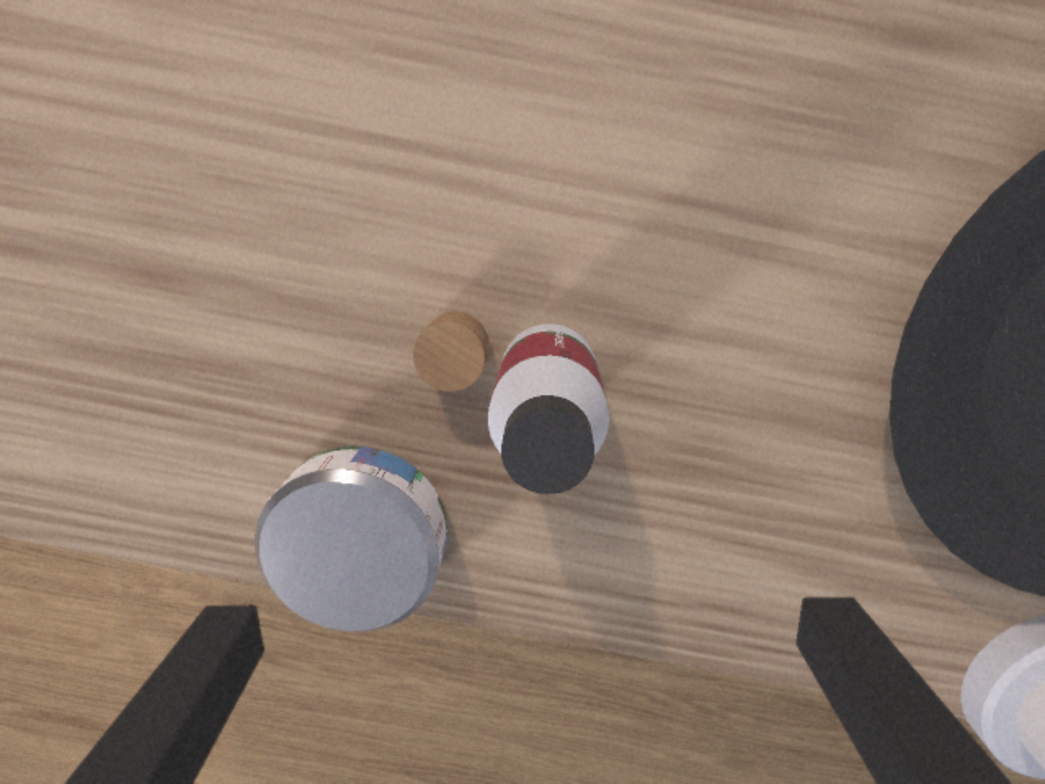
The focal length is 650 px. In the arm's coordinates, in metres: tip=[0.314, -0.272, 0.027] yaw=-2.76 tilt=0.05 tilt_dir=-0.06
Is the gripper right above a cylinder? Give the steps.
Cylinder: at (451, 351)
Spot straight below the gripper: (538, 436)
Error right in the image ≈ -0.038 m
Error up in the image ≈ 0.010 m
Image right, in the arm's axes = (cos(yaw), sin(yaw)) = (cos(-2.76), sin(-2.76)) = (-0.928, -0.372)
Image up, in the arm's axes = (-sin(yaw), cos(yaw)) = (0.372, -0.928)
Move = error right × image right + error up × image up = -0.038 × (-0.928, -0.372) + 0.010 × (0.372, -0.928) = (0.039, 0.005) m
New position = tip + move = (0.314, -0.272) + (0.039, 0.005) = (0.353, -0.267) m
Distance to move = √(0.039² + 0.005²) = 0.039 m
Lined up (within 0.02 m)? 0.039 ≥ 0.02, so no
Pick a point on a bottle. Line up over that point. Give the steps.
Bottle: at (547, 409)
Spot straight below the gripper: (538, 436)
Error right in the image ≈ 0.003 m
Error up in the image ≈ 0.010 m
Image right, in the arm's axes = (cos(yaw), sin(yaw)) = (cos(-2.76), sin(-2.76)) = (-0.928, -0.372)
Image up, in the arm's axes = (-sin(yaw), cos(yaw)) = (0.372, -0.928)
Move = error right × image right + error up × image up = 0.003 × (-0.928, -0.372) + 0.010 × (0.372, -0.928) = (0.001, -0.010) m
New position = tip + move = (0.314, -0.272) + (0.001, -0.010) = (0.315, -0.282) m
Distance to move = √(0.001² + (-0.010)²) = 0.010 m
Lined up before moving (within 0.02 m)? 0.010 < 0.02, so yes
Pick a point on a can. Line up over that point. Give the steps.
Can: at (353, 539)
Spot straight below the gripper: (538, 436)
Error right in the image ≈ -0.084 m
Error up in the image ≈ -0.073 m
Image right, in the arm's axes = (cos(yaw), sin(yaw)) = (cos(-2.76), sin(-2.76)) = (-0.928, -0.372)
Image up, in the arm's axes = (-sin(yaw), cos(yaw)) = (0.372, -0.928)
Move = error right × image right + error up × image up = -0.084 × (-0.928, -0.372) + (-0.073) × (0.372, -0.928) = (0.051, 0.099) m
New position = tip + move = (0.314, -0.272) + (0.051, 0.099) = (0.365, -0.173) m
Distance to move = √(0.051² + 0.099²) = 0.111 m
Lined up before moving (within 0.02 m)? 0.111 ≥ 0.02, so no
